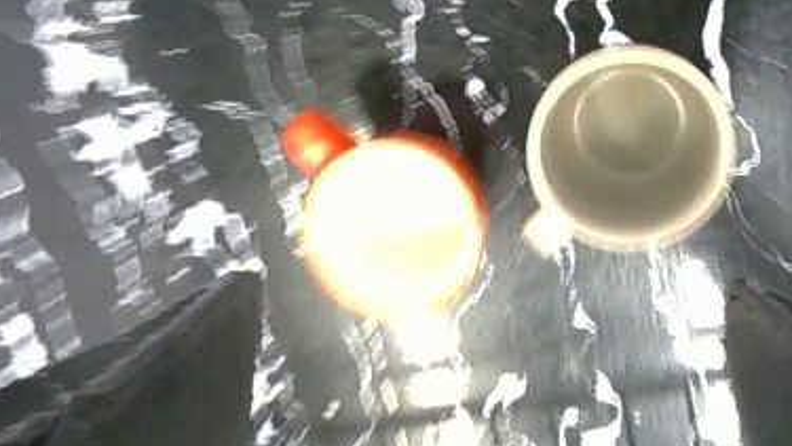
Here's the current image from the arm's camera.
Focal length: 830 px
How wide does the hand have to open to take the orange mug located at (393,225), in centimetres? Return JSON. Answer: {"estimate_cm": 6.3}
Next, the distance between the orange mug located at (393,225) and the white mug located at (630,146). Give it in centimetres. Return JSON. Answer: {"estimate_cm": 9.8}
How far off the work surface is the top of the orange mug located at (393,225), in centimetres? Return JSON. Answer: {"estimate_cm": 5.6}
